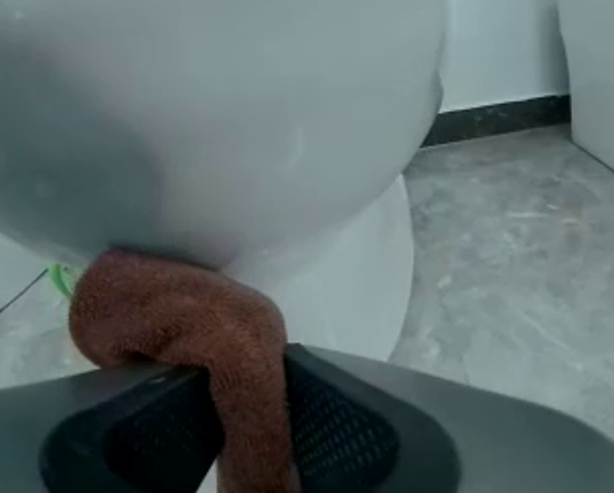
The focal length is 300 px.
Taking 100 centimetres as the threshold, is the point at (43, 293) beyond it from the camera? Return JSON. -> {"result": false}
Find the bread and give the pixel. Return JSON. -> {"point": null}
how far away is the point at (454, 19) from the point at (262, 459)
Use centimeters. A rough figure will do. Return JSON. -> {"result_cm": 98}
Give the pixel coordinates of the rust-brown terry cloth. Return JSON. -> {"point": [191, 317]}
